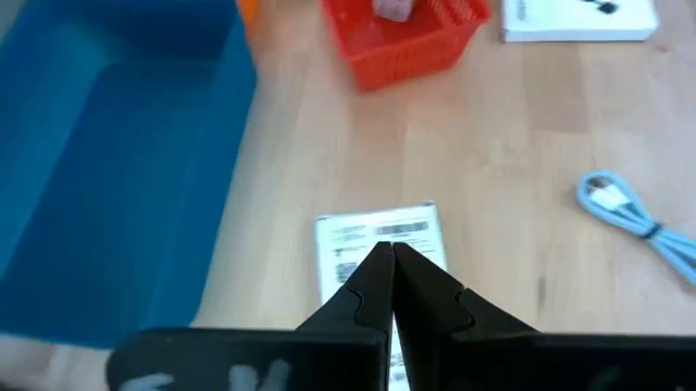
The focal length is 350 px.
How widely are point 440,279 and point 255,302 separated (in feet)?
0.641

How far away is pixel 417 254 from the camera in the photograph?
3.72 inches

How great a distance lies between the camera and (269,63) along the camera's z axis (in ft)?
1.075

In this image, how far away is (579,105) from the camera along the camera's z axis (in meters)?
0.280

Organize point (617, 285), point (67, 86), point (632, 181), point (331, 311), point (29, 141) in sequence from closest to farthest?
point (331, 311) < point (617, 285) < point (632, 181) < point (29, 141) < point (67, 86)

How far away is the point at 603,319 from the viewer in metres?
0.220

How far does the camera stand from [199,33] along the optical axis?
0.302 metres

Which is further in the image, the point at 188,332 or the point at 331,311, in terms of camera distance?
the point at 331,311

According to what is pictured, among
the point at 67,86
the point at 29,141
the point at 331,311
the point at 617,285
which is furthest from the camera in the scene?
the point at 67,86

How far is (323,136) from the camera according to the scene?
29.1 centimetres

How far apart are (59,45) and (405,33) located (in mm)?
304

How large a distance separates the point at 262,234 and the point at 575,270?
0.219 meters

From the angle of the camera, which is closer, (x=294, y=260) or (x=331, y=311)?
(x=331, y=311)

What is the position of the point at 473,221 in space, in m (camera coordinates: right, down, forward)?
(0.088, 0.016, 0.252)

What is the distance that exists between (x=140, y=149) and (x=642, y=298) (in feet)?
1.286

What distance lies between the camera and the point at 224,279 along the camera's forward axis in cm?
25.2

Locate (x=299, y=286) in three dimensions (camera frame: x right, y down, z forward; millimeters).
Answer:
(-36, 61, 246)

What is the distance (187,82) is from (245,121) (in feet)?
0.263

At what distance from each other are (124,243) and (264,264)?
0.115 metres

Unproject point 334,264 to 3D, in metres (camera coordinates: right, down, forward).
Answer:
(-0.011, 0.044, 0.234)

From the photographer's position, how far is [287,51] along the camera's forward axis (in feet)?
1.087

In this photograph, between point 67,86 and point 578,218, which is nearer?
point 578,218

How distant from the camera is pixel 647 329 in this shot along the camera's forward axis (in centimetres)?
21.6
